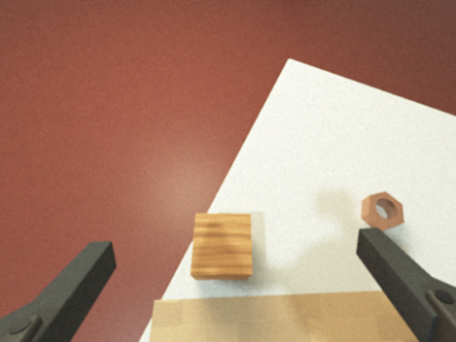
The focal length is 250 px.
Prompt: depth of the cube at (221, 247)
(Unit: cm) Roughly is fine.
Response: 22 cm

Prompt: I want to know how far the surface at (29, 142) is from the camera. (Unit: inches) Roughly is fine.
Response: 47 in

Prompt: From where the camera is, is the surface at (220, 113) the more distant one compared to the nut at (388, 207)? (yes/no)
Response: yes

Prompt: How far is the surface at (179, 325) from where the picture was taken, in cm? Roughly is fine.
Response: 24 cm

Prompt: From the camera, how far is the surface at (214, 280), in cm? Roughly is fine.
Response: 25 cm

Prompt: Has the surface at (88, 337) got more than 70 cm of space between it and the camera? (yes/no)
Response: yes

